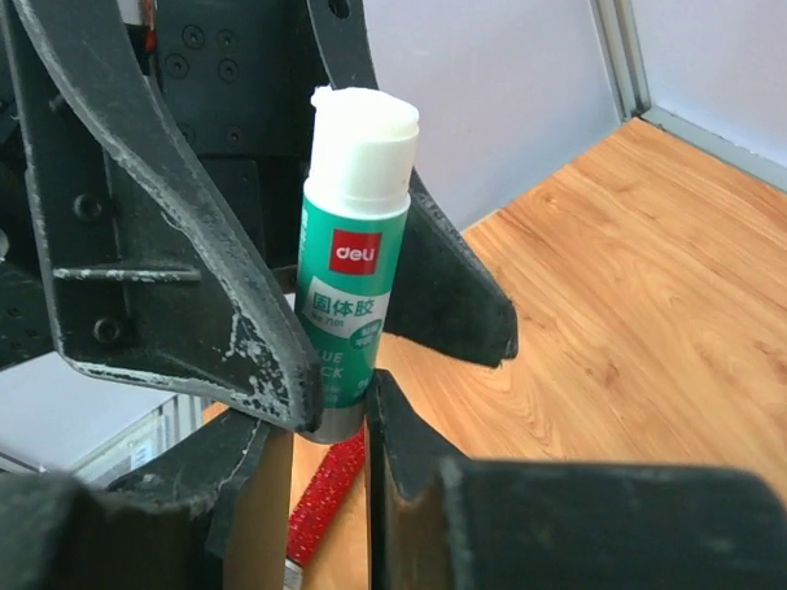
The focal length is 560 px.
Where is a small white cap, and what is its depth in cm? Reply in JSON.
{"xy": [364, 122], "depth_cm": 8.9}
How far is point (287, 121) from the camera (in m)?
0.166
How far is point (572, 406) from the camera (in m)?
0.520
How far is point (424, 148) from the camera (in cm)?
71.2
